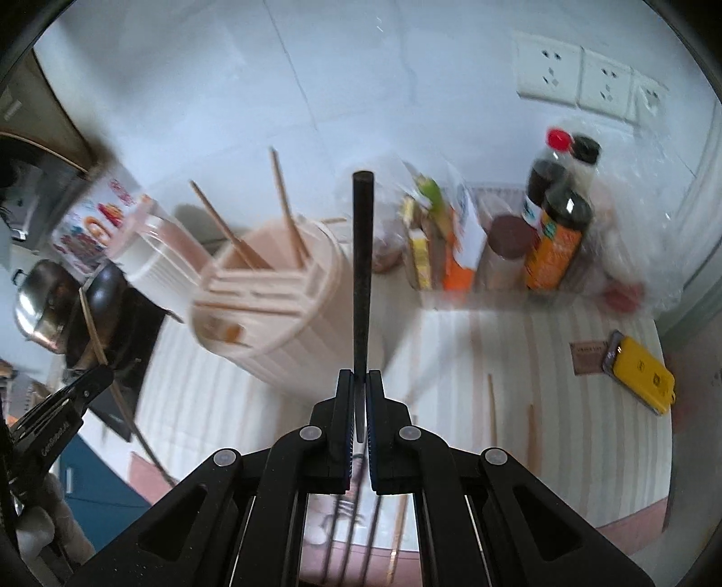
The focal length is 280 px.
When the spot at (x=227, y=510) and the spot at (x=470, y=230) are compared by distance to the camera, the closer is the spot at (x=227, y=510).
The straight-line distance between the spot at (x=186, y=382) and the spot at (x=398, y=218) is 484 millimeters.
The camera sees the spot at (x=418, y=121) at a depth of 300 millimeters.
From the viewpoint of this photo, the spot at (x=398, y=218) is 394 millimeters away.
